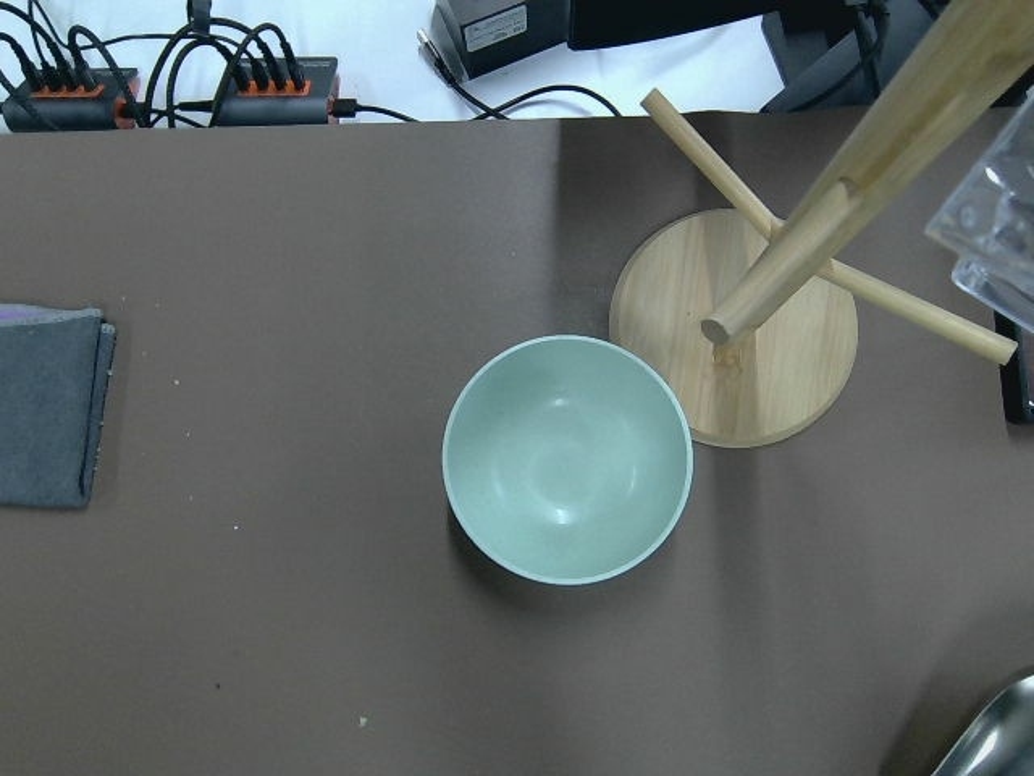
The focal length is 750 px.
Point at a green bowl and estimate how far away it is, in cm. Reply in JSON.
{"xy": [569, 448], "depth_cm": 45.0}
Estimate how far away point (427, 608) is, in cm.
44.6
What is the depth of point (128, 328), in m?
0.488
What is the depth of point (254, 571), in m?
0.455
